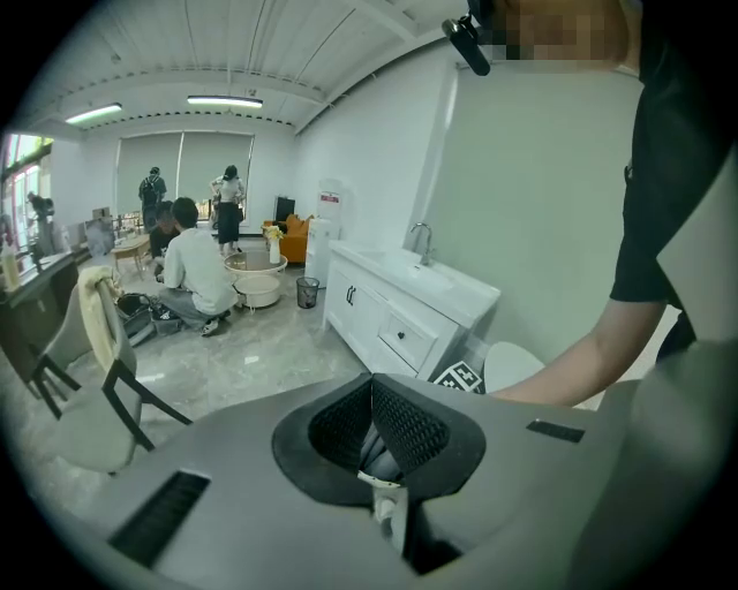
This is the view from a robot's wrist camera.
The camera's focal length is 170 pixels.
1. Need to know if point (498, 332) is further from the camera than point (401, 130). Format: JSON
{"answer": false}
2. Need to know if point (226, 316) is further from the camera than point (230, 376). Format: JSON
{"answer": true}
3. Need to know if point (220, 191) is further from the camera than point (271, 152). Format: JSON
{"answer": false}
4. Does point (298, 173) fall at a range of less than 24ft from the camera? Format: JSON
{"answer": true}
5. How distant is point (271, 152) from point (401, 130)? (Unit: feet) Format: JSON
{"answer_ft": 13.6}
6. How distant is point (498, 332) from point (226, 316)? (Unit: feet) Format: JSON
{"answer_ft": 7.2}
